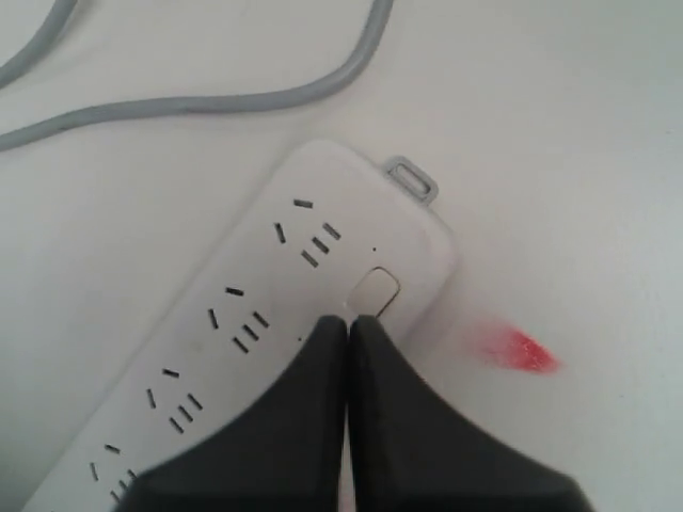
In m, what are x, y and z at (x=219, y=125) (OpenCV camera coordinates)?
(-0.051, -0.046, 0.223)

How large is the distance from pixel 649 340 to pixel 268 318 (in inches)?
5.12

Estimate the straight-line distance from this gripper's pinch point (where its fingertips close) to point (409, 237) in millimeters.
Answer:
68

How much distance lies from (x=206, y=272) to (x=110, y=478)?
0.092m

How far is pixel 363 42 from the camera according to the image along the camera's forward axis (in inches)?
7.98

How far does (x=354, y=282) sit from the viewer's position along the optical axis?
17.9 centimetres

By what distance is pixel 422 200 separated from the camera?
0.197m

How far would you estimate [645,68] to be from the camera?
0.584 feet

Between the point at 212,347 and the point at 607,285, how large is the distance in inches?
5.56

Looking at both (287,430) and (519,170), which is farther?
(519,170)

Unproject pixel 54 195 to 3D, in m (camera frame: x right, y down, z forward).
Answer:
(-0.134, -0.018, 0.248)

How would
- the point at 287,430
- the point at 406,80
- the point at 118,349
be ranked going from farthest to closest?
the point at 118,349
the point at 406,80
the point at 287,430

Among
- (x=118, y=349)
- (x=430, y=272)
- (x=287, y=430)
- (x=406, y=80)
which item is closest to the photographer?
(x=287, y=430)

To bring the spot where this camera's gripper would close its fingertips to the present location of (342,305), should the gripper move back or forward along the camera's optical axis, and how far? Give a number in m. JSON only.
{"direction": "forward", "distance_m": 0.061}

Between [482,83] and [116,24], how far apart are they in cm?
16.2

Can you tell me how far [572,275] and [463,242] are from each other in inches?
1.52

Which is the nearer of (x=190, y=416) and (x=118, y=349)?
(x=190, y=416)

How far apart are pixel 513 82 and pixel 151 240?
0.533 ft

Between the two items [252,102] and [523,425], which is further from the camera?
[252,102]

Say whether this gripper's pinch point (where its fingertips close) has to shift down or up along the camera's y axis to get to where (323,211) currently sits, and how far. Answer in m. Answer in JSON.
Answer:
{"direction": "up", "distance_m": 0.041}

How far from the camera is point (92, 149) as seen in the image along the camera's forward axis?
0.242 metres

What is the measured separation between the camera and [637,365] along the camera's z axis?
0.180 meters

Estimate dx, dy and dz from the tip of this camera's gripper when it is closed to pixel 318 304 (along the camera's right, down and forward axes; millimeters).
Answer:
(-9, -9, 63)

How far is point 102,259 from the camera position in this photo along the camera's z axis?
24.1 cm

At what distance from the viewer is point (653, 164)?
0.178 meters

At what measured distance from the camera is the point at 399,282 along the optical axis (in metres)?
0.177

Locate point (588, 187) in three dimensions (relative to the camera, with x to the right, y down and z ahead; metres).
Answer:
(0.086, -0.016, 0.183)
